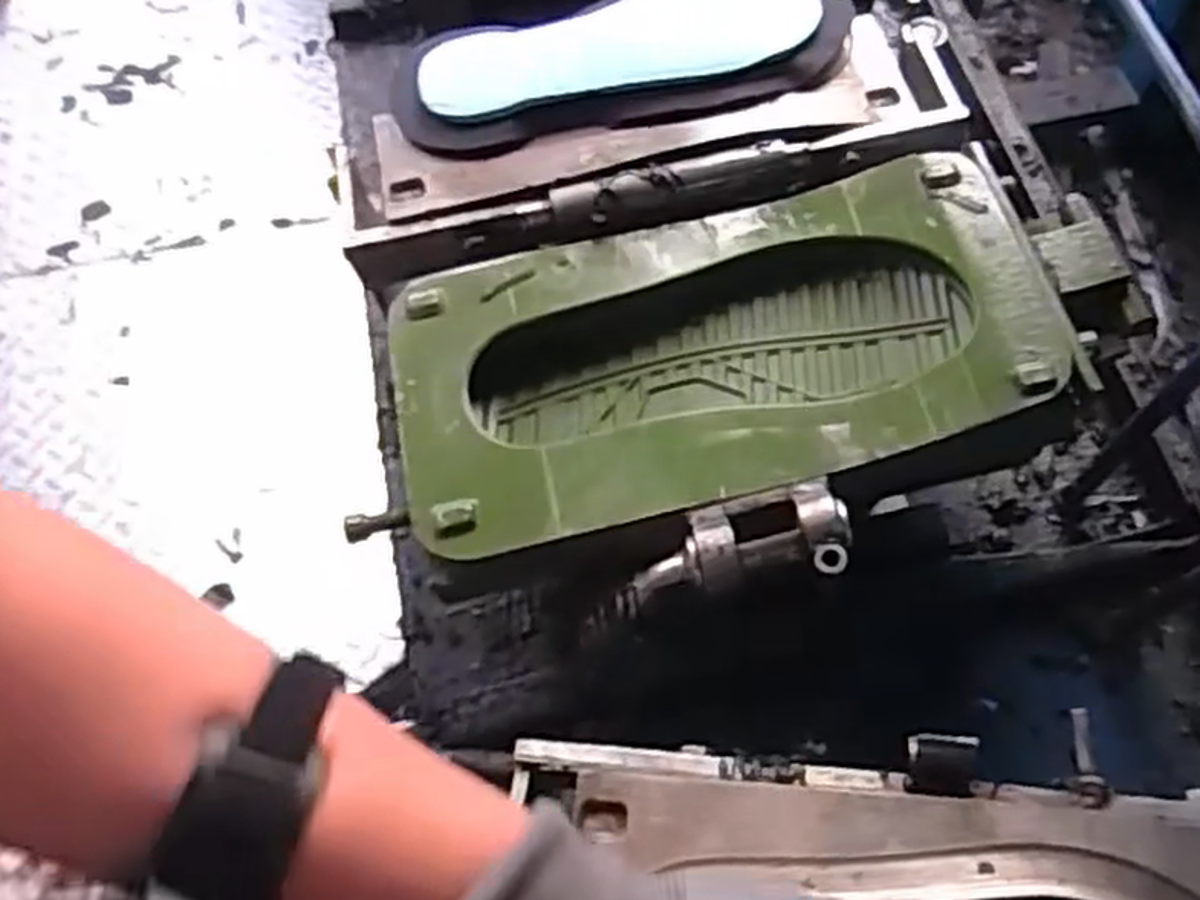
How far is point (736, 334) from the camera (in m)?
0.542
